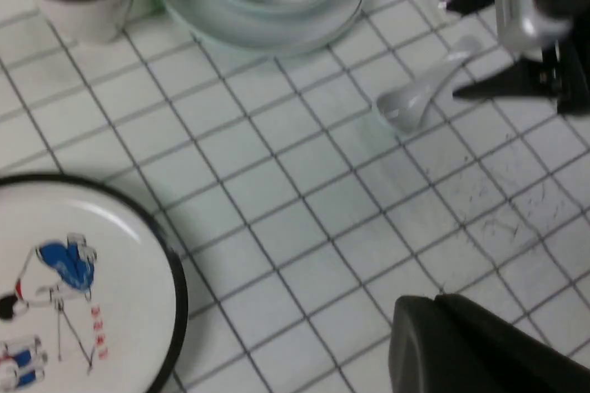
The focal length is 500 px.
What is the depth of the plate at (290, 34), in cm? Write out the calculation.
Actual span ≈ 13.1 cm
Edge pixels: (189, 28), (349, 28)
Span in the image = 349 - 189 = 160 px
Depth = focal length · actual span / span in the image = 500 · 13.1 / 160 = 40.9 cm
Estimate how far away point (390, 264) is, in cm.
36.6
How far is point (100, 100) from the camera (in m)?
0.380
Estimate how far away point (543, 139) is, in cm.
41.9
